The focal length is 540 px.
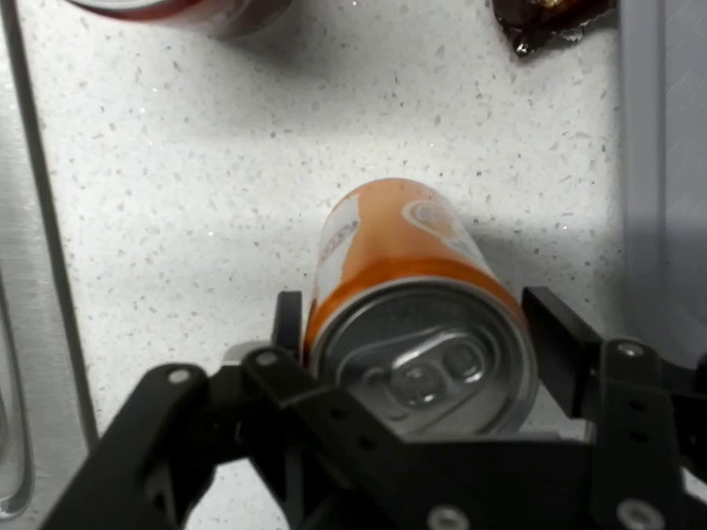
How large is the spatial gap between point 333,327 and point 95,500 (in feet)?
0.23

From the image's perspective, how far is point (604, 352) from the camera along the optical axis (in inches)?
4.83

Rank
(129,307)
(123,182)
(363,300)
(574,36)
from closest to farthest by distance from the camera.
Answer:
(363,300), (574,36), (123,182), (129,307)

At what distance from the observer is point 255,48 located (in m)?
0.20

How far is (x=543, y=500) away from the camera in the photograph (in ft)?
0.27

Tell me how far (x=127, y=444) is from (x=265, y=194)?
14.1 centimetres

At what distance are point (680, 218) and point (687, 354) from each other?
5.8 centimetres

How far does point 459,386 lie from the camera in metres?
0.14

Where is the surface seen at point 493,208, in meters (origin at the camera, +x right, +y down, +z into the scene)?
(0.056, -0.023, 0.220)

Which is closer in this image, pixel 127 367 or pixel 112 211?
pixel 112 211

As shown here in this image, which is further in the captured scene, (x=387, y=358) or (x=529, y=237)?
(x=529, y=237)

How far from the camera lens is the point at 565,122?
208 millimetres

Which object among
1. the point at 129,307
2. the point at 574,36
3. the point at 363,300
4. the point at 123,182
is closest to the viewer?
the point at 363,300

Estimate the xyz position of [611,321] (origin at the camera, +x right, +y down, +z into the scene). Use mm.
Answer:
(109, 24, 238)

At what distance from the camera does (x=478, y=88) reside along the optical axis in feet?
0.67

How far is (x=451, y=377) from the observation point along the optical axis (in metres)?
0.14

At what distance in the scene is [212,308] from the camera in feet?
0.77

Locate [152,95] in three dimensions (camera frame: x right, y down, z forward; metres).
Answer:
(-0.078, -0.066, 0.203)

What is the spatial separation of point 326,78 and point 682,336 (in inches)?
7.04

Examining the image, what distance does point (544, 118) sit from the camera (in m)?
0.21

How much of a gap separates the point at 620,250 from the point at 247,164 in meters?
0.15

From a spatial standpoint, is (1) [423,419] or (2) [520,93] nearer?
(1) [423,419]
